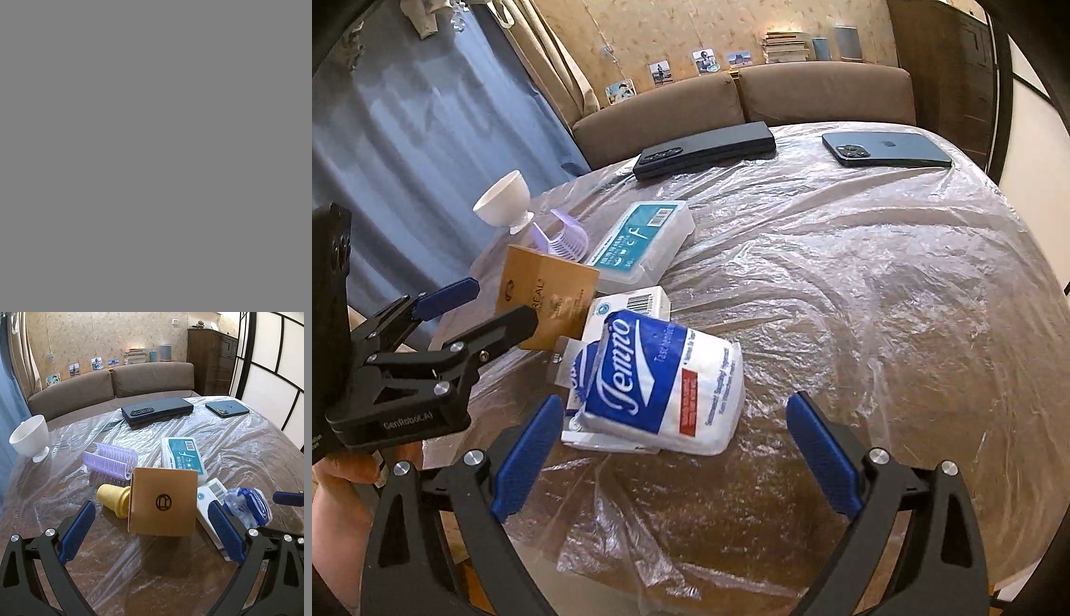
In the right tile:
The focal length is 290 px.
| point (719,265) range from camera | 0.192 m |
| depth reading for the cardboard box at pixel (547,297) | 0.163 m |
| dist the cardboard box at pixel (547,297) to point (539,212) | 0.282 m |
| range to point (873,392) | 0.114 m |
| nearer item, point (643,452) vs point (539,212) | point (643,452) |
| distance from camera to point (535,356) | 0.205 m |
| point (776,561) camera distance | 0.088 m |
| depth at point (907,399) | 0.103 m |
